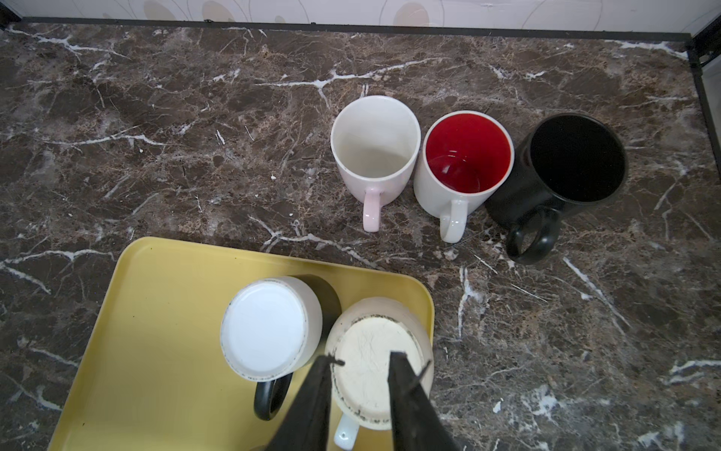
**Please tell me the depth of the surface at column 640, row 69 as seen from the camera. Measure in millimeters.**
340

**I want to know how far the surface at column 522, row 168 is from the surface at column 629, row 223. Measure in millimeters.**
182

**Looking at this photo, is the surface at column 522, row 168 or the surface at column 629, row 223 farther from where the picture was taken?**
surface at column 629, row 223

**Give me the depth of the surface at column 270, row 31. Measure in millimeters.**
408

